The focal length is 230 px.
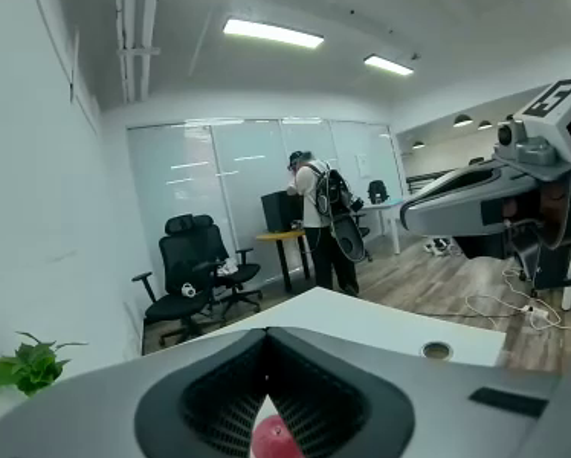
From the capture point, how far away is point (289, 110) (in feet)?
11.290

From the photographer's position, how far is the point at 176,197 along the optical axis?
8.484 ft

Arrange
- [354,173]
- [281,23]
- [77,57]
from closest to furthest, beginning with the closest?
[77,57] → [281,23] → [354,173]

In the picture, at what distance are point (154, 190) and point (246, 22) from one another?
2069 millimetres

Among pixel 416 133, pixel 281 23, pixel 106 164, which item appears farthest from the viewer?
pixel 416 133

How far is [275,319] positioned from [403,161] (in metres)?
6.413

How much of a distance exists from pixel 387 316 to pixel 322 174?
1776 mm

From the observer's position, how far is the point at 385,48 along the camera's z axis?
3350 mm

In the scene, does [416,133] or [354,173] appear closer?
[354,173]

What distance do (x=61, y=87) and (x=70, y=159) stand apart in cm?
43.0

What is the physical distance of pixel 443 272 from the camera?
2.320 meters

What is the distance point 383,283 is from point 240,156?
2.396 metres

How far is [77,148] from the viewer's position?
1093 millimetres

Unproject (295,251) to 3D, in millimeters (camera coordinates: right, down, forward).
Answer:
(150, 330, 3410)

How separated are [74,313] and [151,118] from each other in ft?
8.295

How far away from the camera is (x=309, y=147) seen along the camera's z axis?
11.962ft

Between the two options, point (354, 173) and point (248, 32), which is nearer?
point (248, 32)

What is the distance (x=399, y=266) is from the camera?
9.311ft

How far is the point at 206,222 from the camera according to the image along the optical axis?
2634 mm

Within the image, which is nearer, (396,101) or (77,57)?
(77,57)

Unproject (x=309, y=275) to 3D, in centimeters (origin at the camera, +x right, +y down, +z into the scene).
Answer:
(32.8, 63.9, 313.0)

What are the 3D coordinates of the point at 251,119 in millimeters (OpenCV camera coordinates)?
(-476, -1583, 3091)

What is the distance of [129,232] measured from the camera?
2261 millimetres
